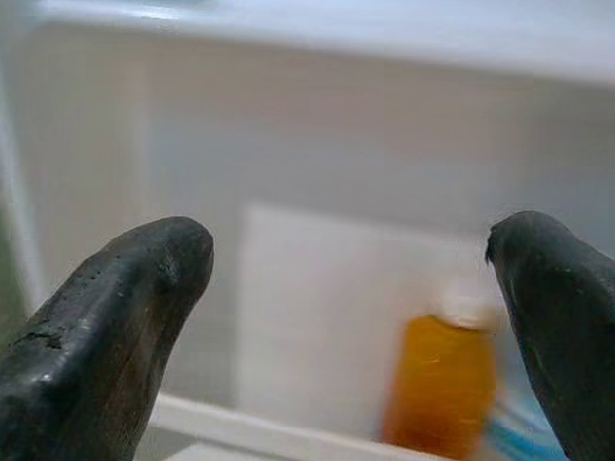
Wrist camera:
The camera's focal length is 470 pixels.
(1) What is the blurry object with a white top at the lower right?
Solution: It is a bottle with orange contents or colouring.
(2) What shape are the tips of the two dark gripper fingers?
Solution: Rounded and blunt
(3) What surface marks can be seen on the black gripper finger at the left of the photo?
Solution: The left finger has scuffs, small pits and cracks on its surface.
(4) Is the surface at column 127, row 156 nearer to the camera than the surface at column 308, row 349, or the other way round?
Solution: Pretty sure it's the surface at column 127, row 156.
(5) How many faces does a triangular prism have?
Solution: A triangular prism has five faces.
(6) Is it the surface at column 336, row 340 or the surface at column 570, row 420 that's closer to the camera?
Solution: the surface at column 570, row 420
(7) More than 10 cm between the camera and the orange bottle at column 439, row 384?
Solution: Yes.
